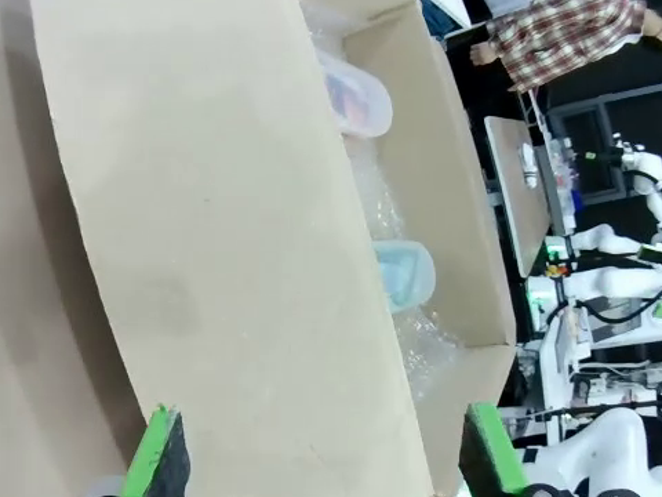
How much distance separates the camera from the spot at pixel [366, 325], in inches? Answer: 9.2 inches
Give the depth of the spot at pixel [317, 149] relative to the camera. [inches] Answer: 9.1 inches
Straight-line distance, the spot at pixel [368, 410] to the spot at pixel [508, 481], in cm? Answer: 13.7 centimeters
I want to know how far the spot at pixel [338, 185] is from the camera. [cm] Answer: 23.3 centimeters
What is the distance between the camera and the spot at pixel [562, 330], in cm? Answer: 226.1 centimeters
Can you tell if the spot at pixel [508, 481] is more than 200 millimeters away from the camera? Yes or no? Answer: no
